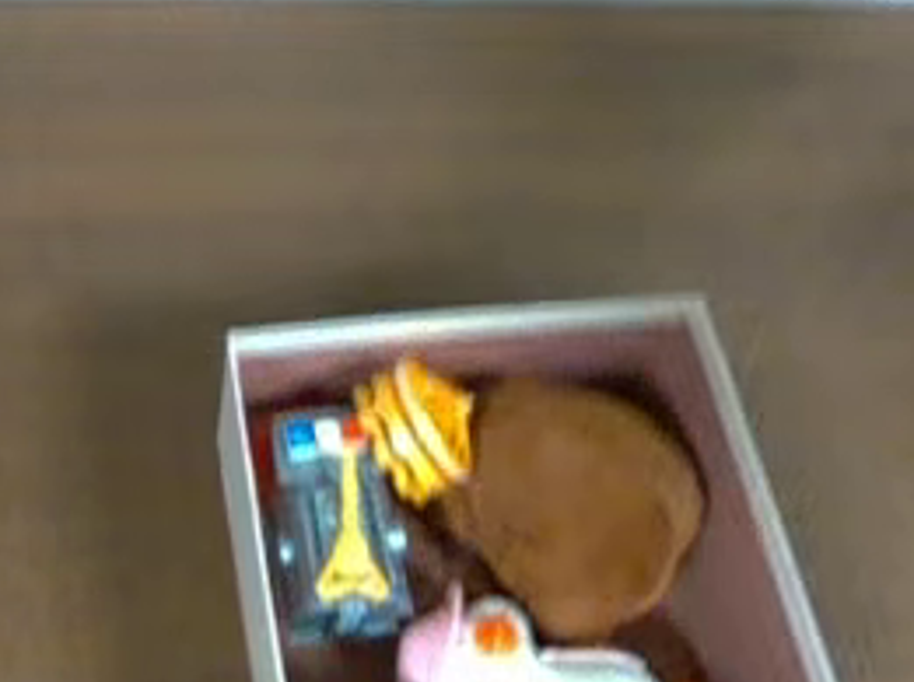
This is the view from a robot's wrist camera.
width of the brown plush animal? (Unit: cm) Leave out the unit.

10.3

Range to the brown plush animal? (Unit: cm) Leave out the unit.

42.4

